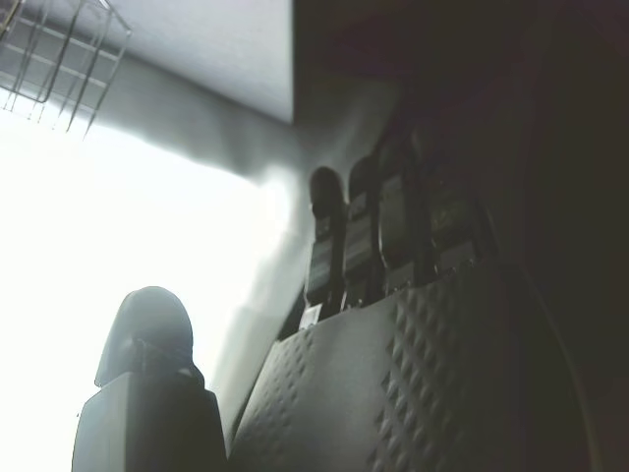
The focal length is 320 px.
**Question:** In this image, is the surface at (176, 104) over 100 centimeters away from the camera? Write 1 for yes and 0 for no.
**Answer:** 0

**Question:** What is the depth value of the surface at (156, 158) in centimeters?
**Answer:** 43.3

**Question:** Estimate the camera's range to the surface at (154, 95). (in centimeters)
**Answer:** 42.3

**Question:** How far does the surface at (208, 108) lie from the point of view of this shot in centimeters?
**Answer:** 43.2

**Question:** How far is the surface at (299, 163) from where the picture was taken in centimeters?
**Answer:** 45.3

